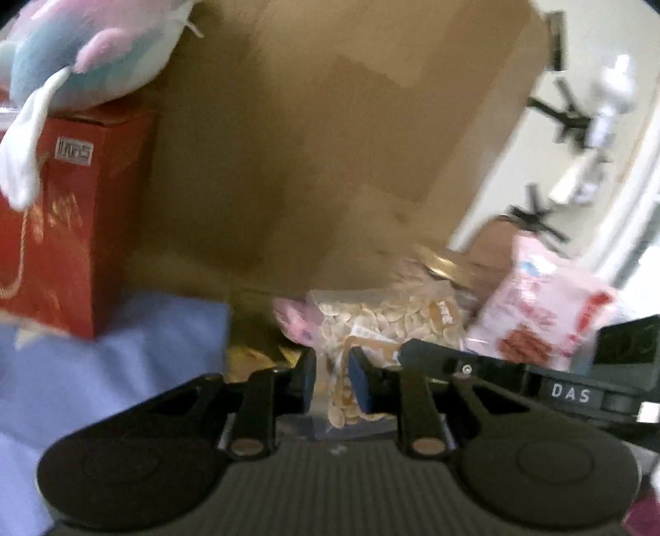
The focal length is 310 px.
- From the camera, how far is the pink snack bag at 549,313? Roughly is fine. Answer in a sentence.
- The pink snack bag at 549,313 lies at roughly 394 millimetres from the camera.
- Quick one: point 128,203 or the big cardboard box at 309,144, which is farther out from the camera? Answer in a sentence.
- Of the big cardboard box at 309,144 and point 128,203, the more distant from the viewpoint is the big cardboard box at 309,144.
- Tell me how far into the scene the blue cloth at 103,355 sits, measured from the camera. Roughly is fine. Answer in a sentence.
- The distance between the lens and the blue cloth at 103,355 is 202 millimetres.
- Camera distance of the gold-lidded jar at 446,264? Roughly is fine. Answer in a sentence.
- The gold-lidded jar at 446,264 lies at roughly 340 millimetres from the camera.
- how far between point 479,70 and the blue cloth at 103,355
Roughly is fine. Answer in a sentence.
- distance from point 479,70 to the blue cloth at 103,355 is roughly 476 millimetres
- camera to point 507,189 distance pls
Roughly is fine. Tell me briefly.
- The camera sees point 507,189 at a depth of 385 millimetres.
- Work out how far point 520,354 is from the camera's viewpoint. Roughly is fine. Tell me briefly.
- Point 520,354 has a depth from the camera of 429 millimetres.
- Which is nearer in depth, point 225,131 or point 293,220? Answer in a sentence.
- Of point 293,220 and point 225,131, the one nearer the lens is point 225,131.
